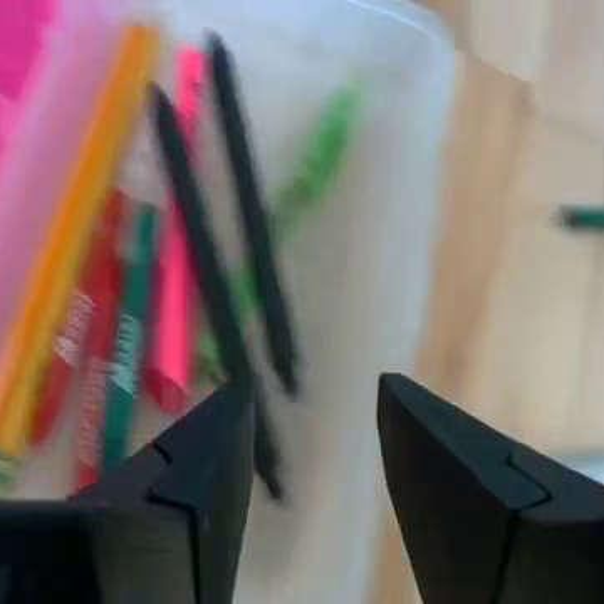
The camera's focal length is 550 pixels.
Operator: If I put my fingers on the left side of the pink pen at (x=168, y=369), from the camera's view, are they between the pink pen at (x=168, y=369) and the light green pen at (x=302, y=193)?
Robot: no
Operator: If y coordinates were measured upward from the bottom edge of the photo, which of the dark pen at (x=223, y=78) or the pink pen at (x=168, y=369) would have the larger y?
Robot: the dark pen
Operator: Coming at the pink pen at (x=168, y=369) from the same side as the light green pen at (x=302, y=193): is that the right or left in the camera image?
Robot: right
